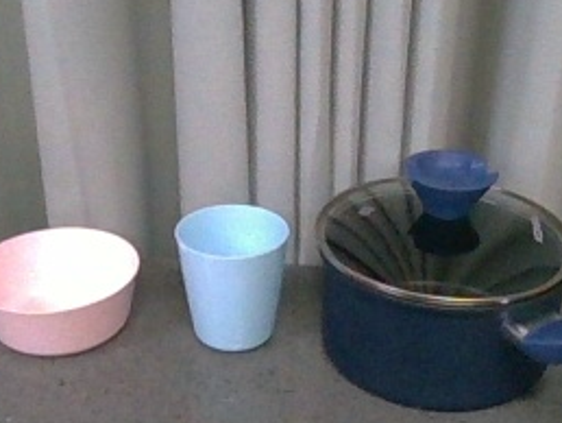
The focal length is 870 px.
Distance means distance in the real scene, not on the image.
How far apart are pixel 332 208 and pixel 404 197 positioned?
55mm

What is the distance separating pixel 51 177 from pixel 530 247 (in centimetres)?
36.3

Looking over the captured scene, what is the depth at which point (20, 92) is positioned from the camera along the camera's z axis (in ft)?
2.243

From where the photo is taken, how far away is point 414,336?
518mm

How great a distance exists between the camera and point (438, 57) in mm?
616

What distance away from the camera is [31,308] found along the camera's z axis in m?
0.650

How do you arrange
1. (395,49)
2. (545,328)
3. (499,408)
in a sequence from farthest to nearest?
(395,49), (499,408), (545,328)

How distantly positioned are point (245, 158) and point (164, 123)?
0.242 ft

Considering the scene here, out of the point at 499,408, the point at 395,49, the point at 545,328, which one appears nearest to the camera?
the point at 545,328

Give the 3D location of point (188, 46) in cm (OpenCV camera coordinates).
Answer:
(-6.6, -11.6, 62.5)

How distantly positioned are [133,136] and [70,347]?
7.17 inches

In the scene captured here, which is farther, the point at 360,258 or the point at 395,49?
the point at 395,49

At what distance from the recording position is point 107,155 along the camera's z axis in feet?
2.202

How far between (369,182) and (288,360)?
0.496 ft

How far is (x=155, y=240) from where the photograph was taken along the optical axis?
744 millimetres

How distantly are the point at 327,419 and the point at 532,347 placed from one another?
5.24 inches

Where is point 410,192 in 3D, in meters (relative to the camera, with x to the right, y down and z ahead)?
(0.094, -0.013, 0.630)

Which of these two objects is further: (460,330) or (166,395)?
(166,395)

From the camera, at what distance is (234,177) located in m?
0.672

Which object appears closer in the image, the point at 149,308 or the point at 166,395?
the point at 166,395

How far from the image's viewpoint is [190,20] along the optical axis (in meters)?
0.615

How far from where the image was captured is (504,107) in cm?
66.1

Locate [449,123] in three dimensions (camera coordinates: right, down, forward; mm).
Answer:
(127, -65, 657)
